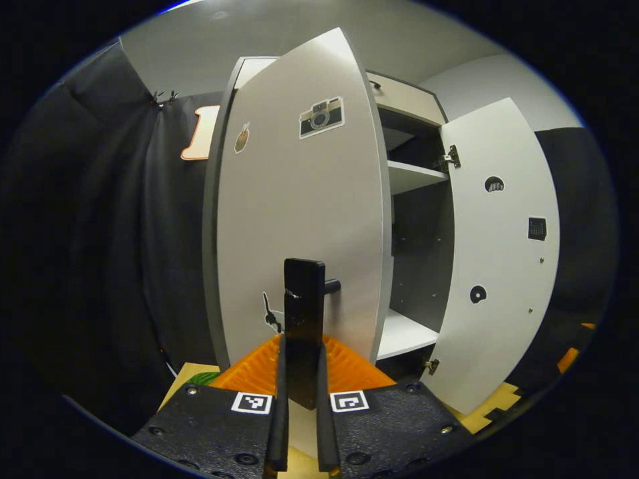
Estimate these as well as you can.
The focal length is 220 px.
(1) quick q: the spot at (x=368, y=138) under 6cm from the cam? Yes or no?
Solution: no
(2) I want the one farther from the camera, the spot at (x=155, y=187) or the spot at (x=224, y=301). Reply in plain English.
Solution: Of the spot at (x=155, y=187) and the spot at (x=224, y=301), the more distant from the viewpoint is the spot at (x=155, y=187).
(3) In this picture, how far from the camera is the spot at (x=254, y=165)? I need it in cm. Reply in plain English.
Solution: From the lens, the spot at (x=254, y=165) is about 22.0cm away.
